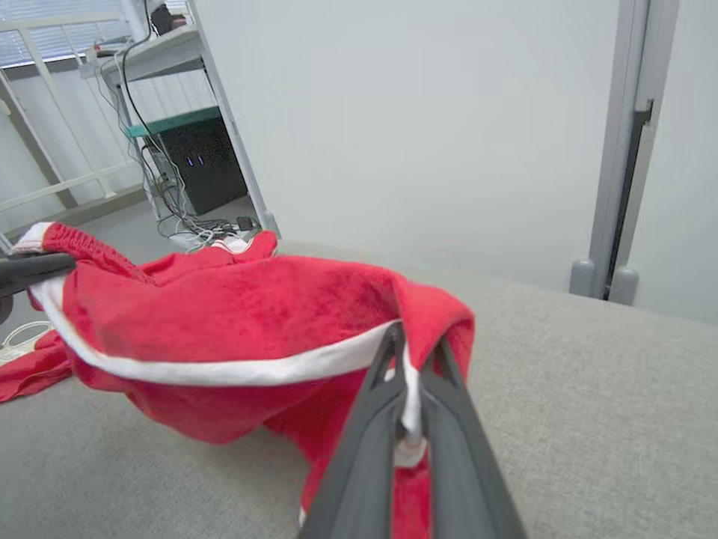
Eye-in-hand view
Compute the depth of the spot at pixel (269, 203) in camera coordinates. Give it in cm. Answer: About 123.4 centimetres.
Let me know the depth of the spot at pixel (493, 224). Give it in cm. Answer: I'd estimate 72.3 centimetres.
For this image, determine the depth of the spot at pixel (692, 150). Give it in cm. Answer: 44.8 centimetres.
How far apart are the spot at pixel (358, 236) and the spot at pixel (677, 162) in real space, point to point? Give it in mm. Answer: I get 723 millimetres.
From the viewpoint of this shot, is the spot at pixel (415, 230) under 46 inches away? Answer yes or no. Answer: Yes.
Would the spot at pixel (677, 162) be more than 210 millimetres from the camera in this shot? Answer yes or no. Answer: Yes.
